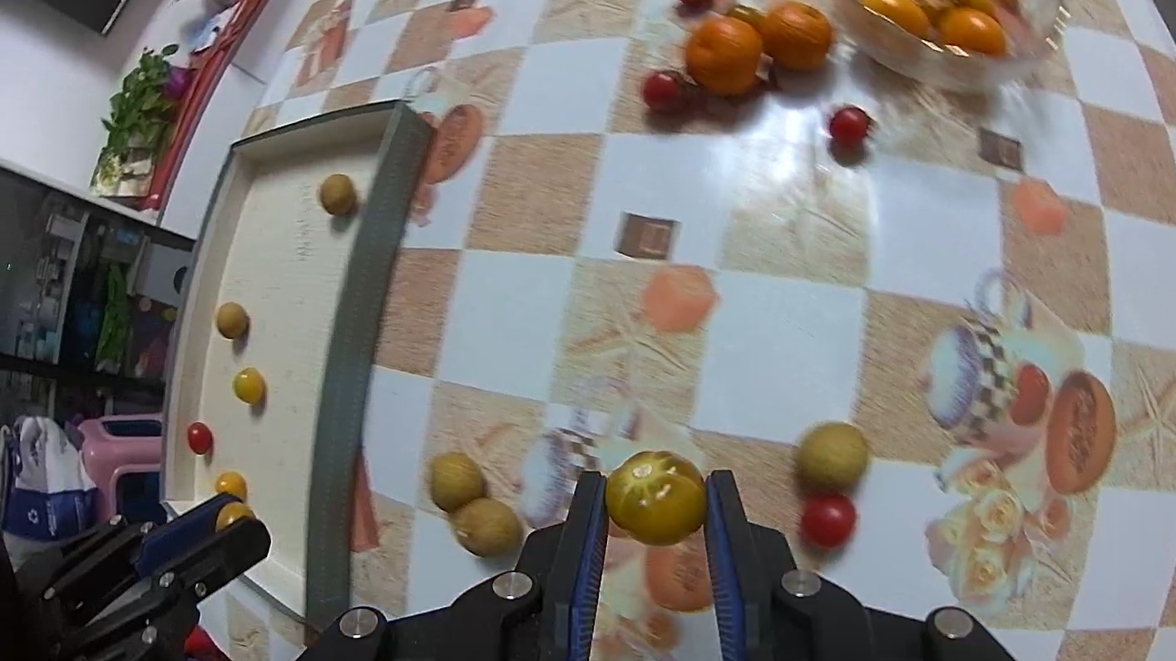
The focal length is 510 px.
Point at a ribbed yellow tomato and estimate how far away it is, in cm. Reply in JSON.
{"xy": [654, 491], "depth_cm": 10.6}
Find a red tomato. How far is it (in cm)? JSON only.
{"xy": [829, 518], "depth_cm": 17.0}
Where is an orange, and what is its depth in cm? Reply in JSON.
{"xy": [723, 52], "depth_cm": 19.2}
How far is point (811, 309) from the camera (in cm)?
19.8
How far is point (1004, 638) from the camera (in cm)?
15.5
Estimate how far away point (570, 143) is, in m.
0.236
